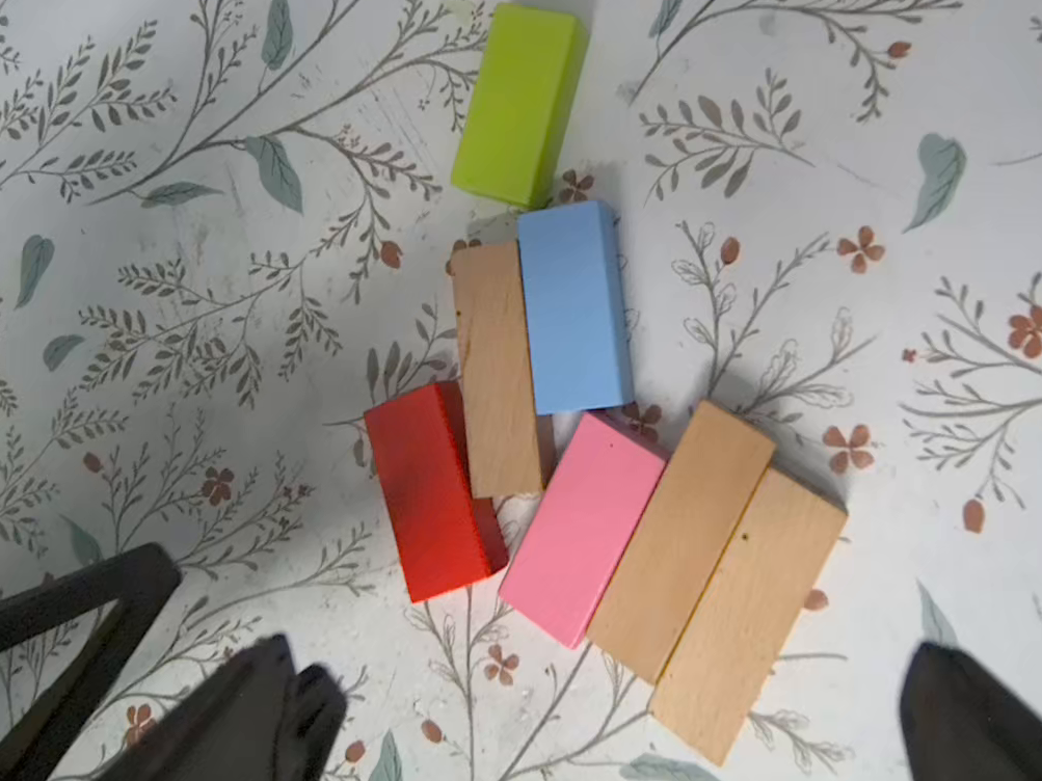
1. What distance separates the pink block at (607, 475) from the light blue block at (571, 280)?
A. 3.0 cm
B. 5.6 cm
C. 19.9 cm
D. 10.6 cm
B
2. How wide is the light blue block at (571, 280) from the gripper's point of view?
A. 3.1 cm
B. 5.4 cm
A
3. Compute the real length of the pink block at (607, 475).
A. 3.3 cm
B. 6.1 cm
B
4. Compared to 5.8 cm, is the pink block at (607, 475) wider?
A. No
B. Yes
A
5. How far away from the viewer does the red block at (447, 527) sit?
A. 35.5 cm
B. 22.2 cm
B
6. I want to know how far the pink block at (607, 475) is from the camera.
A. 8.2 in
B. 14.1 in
A
